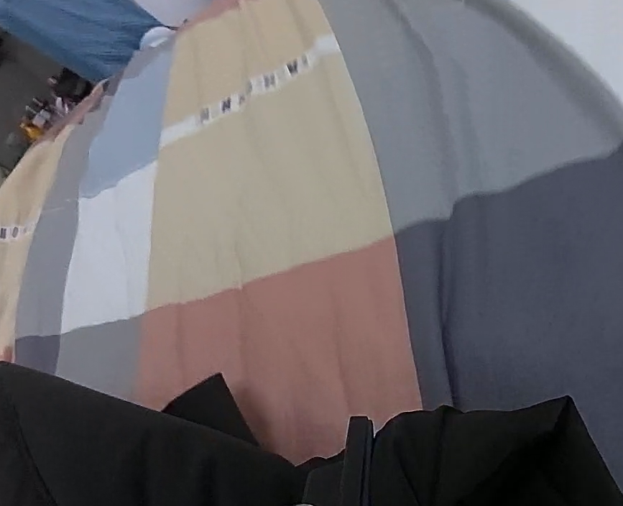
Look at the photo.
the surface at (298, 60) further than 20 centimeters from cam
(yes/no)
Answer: Yes
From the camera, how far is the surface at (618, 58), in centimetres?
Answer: 20.0 centimeters
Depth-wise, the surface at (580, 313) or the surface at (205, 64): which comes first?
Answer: The surface at (580, 313)
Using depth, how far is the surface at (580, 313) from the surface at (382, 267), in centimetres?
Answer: 11.1 centimeters
